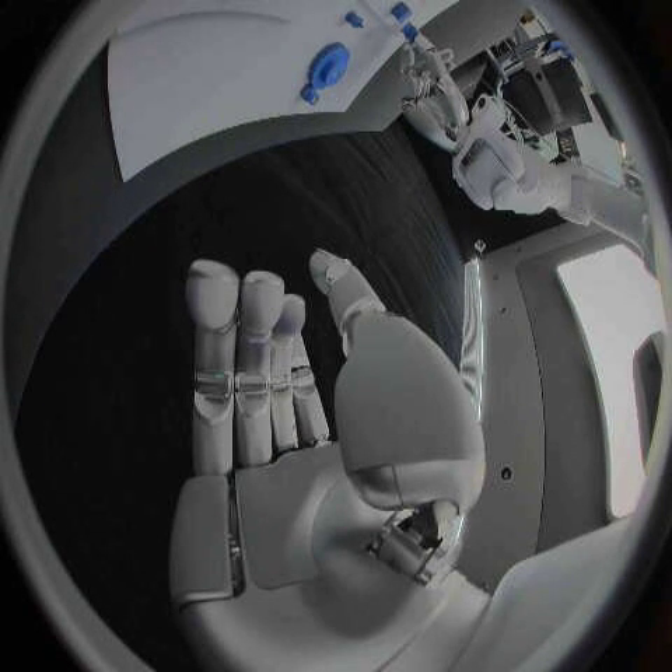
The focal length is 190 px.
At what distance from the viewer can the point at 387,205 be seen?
1157 mm

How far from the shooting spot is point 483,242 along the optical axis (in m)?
2.24

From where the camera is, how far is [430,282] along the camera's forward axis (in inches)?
58.02

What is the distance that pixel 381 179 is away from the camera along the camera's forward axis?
116.4 cm
